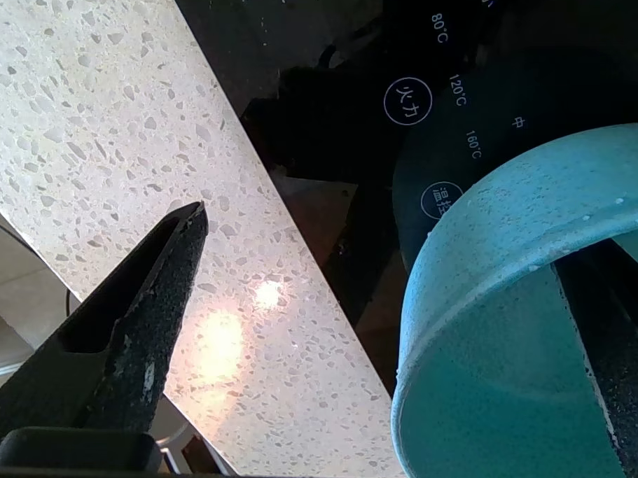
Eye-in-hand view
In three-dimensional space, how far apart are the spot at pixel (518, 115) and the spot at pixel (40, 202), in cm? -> about 15.4 centimetres
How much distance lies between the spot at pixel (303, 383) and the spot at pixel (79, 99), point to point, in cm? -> about 13.0 centimetres
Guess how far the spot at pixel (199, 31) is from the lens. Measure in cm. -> about 12.3 centimetres
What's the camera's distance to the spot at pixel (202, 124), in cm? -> about 13.8 centimetres
